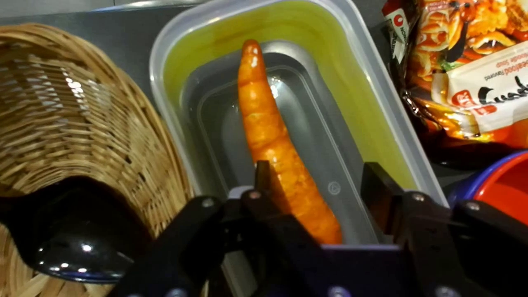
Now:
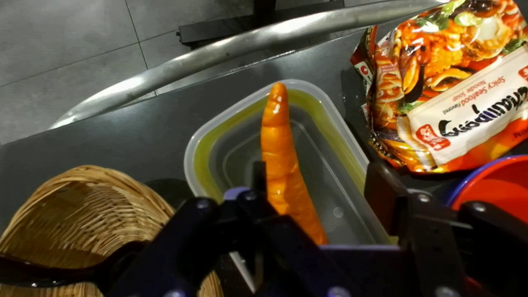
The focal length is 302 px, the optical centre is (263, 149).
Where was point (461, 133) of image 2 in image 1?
[506, 102]
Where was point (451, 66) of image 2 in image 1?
[496, 29]
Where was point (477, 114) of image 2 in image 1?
[519, 86]
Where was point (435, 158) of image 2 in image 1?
[480, 123]
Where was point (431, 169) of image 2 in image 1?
[473, 137]
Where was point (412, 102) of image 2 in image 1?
[450, 62]
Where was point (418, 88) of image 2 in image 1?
[458, 48]
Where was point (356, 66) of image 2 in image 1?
[388, 16]
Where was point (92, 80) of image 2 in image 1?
hidden
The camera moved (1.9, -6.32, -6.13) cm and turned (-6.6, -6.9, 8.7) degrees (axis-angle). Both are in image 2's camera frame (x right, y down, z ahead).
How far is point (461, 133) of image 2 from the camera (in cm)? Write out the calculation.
Same point in image 1: (506, 102)
Lens distortion: small
Corrected for the turn = (506, 102) rotated by (6.6, 6.9, -8.7) degrees = (568, 13)
Shift in y = 13 - 133 = -120 px
Pixels from centre = 13 - 149 = -136 px
Depth = (focal length * move down - pixels from centre * move ahead) / shift = (302 * (-6.32) - (-136) * (-6.13)) / (-120) = (-1908.64 - 833.68) / (-120) = -2742.32 / (-120) = 22.9 cm
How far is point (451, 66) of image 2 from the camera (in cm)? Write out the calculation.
Same point in image 1: (496, 29)
Lens distortion: small
Corrected for the turn = (496, 29) rotated by (6.6, 6.9, -8.7) degrees = (551, -74)
Shift in y = -74 - 66 = -140 px
Pixels from centre = -74 - 149 = -223 px
Depth = (focal length * move down - pixels from centre * move ahead) / shift = (302 * (-6.32) - (-223) * (-6.13)) / (-140) = (-1908.64 - 1366.99) / (-140) = -3275.63 / (-140) = 23.4 cm
